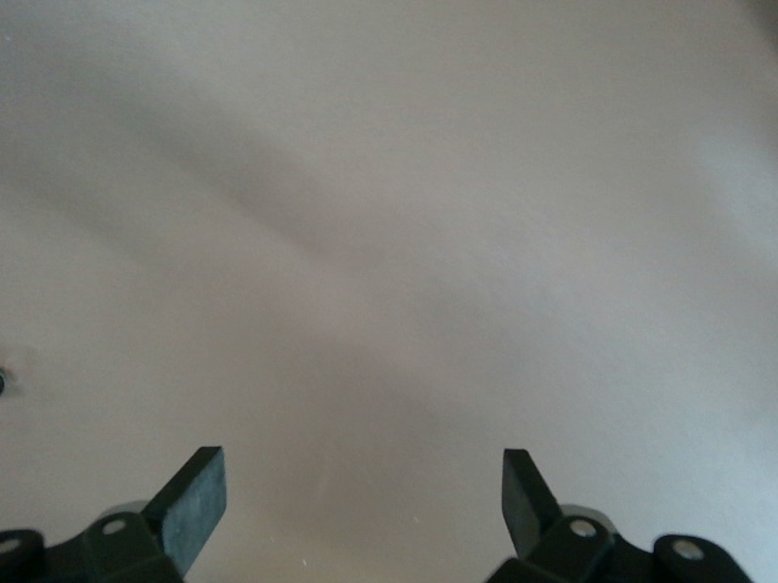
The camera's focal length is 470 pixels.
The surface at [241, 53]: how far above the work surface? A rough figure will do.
Its height is 0mm.

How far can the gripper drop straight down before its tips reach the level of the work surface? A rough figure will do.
The drop is 154mm.

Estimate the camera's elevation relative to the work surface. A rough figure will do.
The camera is at 288mm.

